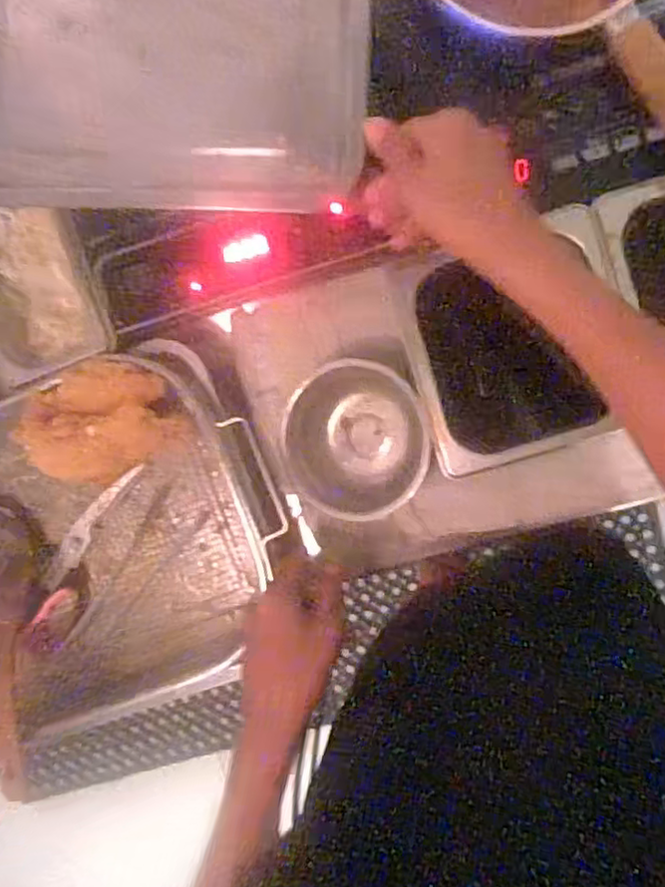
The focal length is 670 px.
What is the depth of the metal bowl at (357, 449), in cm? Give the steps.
Endpoints: (357, 357), (357, 520)
True size ≈ 14.3 cm
Size in the image = 520 - 357 = 163 px
Depth = focal length · true size / size in the image = 670 · 14.3 / 163 = 58.8 cm
